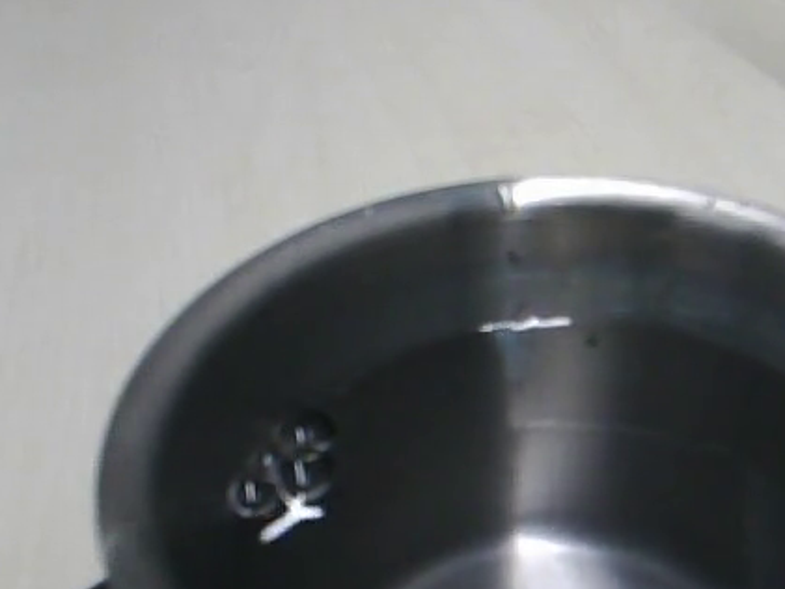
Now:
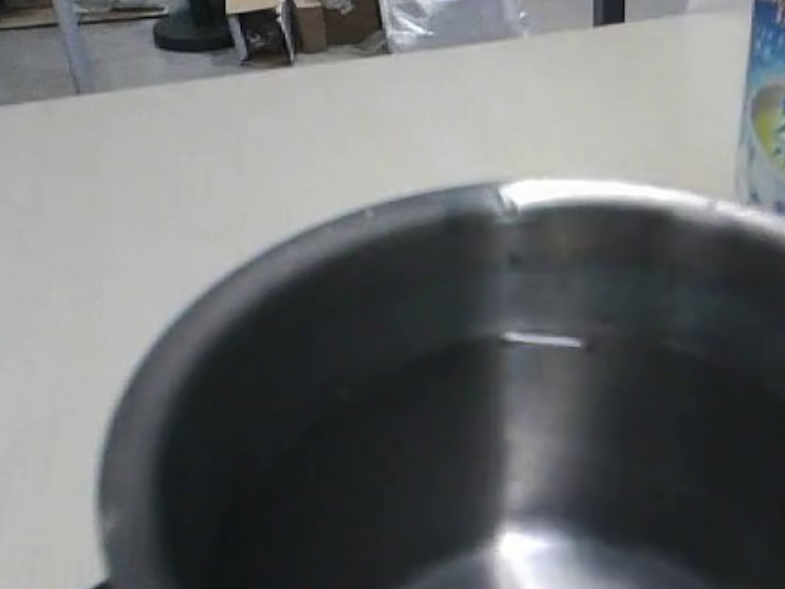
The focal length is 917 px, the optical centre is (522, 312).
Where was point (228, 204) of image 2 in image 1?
[258, 38]
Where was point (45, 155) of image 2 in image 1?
[64, 0]
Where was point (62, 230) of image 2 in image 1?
[79, 61]
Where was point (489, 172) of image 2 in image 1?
[542, 8]
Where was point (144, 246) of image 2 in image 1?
[167, 75]
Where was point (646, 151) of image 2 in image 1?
out of view
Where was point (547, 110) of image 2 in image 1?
out of view
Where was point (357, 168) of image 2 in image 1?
[397, 7]
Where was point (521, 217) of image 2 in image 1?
moved
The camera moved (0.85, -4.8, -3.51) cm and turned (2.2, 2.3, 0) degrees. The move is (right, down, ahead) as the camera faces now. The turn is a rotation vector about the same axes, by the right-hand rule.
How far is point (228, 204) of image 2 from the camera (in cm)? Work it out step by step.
In image 1: (258, 38)
Lens distortion: small
With the camera's turn undone = (258, 38) rotated by (-2.2, -2.3, 0) degrees = (221, 73)
Parallax in y = 73 - 204 = -131 px
Pixels from centre = 73 - 312 = -239 px
Depth = (focal length * move down - pixels from centre * move ahead) / parallax = (917 * (-4.8) - (-239) * (-3.51)) / (-131) = (-4401.6 - 838.89) / (-131) = -5240.49 / (-131) = 40.0 cm
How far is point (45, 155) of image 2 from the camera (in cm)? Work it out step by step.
In image 1: (64, 0)
Lens distortion: small
With the camera's turn undone = (64, 0) rotated by (-2.2, -2.3, 0) degrees = (23, 33)
Parallax in y = 33 - 155 = -122 px
Pixels from centre = 33 - 312 = -279 px
Depth = (focal length * move down - pixels from centre * move ahead) / parallax = (917 * (-4.8) - (-279) * (-3.51)) / (-122) = (-4401.6 - 979.29) / (-122) = -5380.89 / (-122) = 44.1 cm
